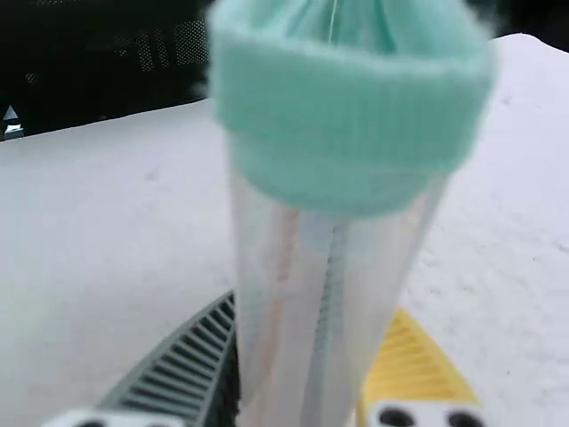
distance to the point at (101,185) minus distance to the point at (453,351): 0.125 metres.
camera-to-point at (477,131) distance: 0.437 metres.
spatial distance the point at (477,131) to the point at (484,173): 0.066 metres.
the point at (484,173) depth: 0.395 metres.
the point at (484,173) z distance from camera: 0.395 metres.
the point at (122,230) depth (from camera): 0.338 metres.
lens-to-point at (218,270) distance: 0.305 metres.
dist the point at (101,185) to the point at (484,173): 0.369 metres.
